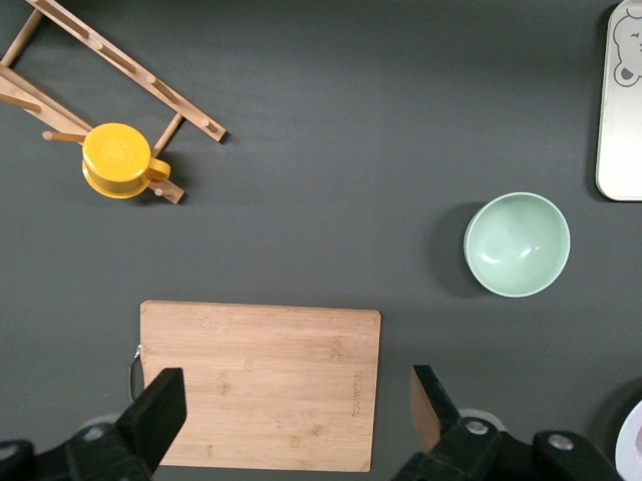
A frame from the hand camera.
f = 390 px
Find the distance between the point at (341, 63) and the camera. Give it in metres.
roughly 0.514 m
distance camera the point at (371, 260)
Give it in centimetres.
roughly 54.2 cm
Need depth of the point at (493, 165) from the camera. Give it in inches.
roughly 21.0 in
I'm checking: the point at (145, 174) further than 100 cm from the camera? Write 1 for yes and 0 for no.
0
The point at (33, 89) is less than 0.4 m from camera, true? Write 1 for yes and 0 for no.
0
